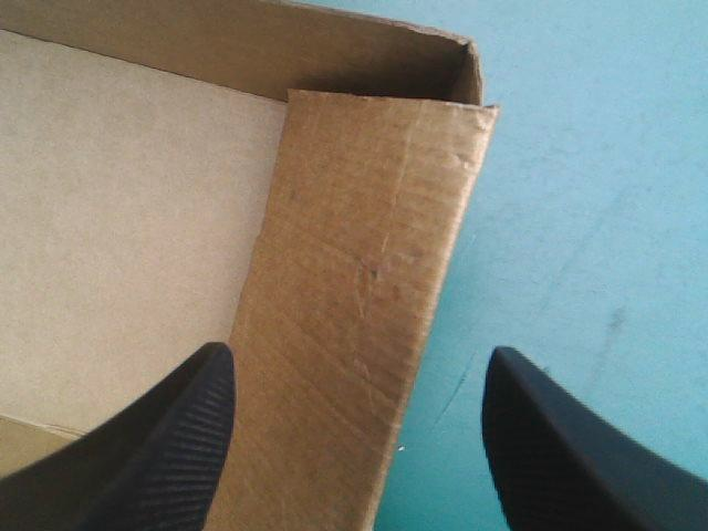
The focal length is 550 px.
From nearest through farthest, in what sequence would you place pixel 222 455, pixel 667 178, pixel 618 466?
pixel 618 466 < pixel 222 455 < pixel 667 178

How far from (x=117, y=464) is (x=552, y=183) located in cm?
21.1

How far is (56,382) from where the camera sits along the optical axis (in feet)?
0.840

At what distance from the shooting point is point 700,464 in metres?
0.244

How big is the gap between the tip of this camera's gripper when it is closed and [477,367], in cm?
13.8

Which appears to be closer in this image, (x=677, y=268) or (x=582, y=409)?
(x=582, y=409)

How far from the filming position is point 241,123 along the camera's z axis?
24.2 cm

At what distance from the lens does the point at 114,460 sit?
74mm

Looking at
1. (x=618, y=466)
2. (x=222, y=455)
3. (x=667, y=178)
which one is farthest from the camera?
(x=667, y=178)

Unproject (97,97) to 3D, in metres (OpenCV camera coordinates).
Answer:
(-0.113, -0.063, 0.245)

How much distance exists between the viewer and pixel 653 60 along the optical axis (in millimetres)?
232

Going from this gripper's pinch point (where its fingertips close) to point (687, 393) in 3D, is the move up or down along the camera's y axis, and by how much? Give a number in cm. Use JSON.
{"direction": "down", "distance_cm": 3.5}

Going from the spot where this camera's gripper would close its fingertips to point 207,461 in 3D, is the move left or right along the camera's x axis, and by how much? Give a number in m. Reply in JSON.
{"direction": "left", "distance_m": 0.029}

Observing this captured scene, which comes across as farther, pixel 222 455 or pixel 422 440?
pixel 422 440

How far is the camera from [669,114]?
0.766 ft

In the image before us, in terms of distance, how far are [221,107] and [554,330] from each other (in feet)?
0.580

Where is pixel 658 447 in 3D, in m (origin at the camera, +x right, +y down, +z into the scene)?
(0.135, 0.092, 0.244)

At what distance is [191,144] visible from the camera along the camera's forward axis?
24.4 cm

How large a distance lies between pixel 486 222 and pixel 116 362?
180 mm

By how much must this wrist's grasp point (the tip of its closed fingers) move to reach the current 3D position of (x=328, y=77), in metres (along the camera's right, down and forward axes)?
(-0.010, -0.088, 0.067)

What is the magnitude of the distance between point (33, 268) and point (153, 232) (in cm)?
5.8

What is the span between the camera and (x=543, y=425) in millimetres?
89

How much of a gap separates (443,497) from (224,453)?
17.0 cm

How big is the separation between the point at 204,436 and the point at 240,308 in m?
0.144

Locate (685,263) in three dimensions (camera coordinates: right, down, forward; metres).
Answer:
(0.143, 0.010, 0.238)

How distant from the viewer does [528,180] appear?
0.786 feet
